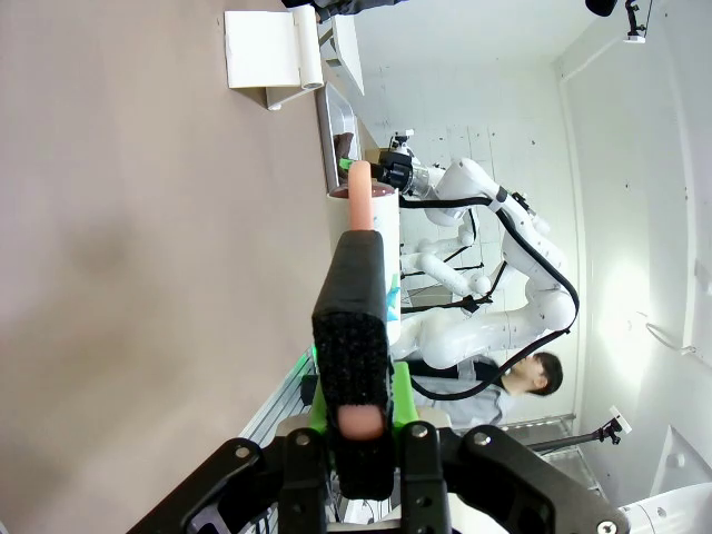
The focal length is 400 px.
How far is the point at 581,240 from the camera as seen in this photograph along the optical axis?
3652 millimetres

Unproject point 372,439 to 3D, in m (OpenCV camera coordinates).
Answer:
(0.002, 0.042, 0.106)

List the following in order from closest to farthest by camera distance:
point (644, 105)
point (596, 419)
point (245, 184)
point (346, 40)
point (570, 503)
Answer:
point (570, 503), point (245, 184), point (346, 40), point (644, 105), point (596, 419)

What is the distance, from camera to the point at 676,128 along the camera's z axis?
1762 millimetres

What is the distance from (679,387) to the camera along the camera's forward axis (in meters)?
2.024

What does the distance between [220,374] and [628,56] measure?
10.379ft

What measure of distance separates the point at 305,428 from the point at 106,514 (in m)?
0.179

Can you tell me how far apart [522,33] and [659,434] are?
3527 millimetres

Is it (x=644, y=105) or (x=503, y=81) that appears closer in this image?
(x=644, y=105)

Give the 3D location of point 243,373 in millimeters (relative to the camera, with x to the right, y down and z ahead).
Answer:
(-123, 87, 391)

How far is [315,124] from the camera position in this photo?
2.511ft

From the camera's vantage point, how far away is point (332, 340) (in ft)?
0.313

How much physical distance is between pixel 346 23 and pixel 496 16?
215.4cm

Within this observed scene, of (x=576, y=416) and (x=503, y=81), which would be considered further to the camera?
(x=576, y=416)

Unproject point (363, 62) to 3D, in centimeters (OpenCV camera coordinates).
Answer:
(-0.5, -233.5, 372.8)

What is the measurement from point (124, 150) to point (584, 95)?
3.837 metres

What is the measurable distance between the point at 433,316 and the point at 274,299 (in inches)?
28.41

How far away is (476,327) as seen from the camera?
1027mm

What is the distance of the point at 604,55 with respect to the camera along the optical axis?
94.33 inches

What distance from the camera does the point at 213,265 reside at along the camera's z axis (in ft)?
1.150

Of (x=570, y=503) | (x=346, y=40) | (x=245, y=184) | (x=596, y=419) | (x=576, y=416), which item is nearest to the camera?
(x=570, y=503)

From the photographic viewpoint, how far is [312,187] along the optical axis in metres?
0.707

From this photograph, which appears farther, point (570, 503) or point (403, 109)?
point (403, 109)
